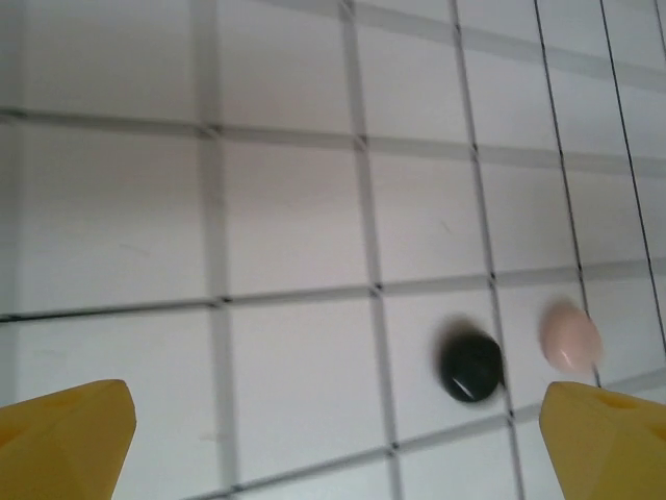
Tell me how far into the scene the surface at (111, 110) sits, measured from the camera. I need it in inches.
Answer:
8.7
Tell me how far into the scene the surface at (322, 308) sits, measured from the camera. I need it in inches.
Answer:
9.9
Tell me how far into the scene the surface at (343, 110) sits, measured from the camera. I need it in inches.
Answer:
11.0
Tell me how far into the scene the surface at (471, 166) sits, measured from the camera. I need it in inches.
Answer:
12.5
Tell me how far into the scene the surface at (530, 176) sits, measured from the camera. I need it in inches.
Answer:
13.4
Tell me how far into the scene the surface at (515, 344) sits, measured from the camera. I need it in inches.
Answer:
12.1
